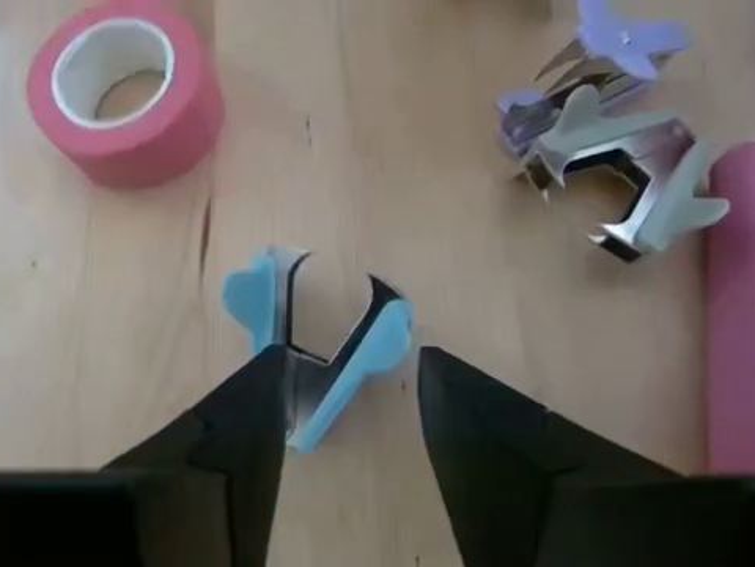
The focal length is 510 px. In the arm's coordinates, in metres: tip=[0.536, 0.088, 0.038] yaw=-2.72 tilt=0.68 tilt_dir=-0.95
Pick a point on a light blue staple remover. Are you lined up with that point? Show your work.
Light blue staple remover: at (327, 380)
Spot straight below the gripper: (363, 378)
Error right in the picture ≈ -0.009 m
Error up in the picture ≈ 0.001 m
Picture right, in the arm's axes = (cos(yaw), sin(yaw)) = (cos(-2.72), sin(-2.72)) = (-0.912, -0.409)
Picture up, in the arm's axes = (-sin(yaw), cos(yaw)) = (0.409, -0.912)
Move = error right · picture right + error up · picture up = -0.009 · (-0.912, -0.409) + 0.001 · (0.409, -0.912) = (0.009, 0.003) m
New position = tip + move = (0.536, 0.088) + (0.009, 0.003) = (0.545, 0.091) m
Distance to move = √(0.009² + 0.003²) = 0.009 m
Lined up (within 0.02 m)? 0.009 < 0.02, so yes
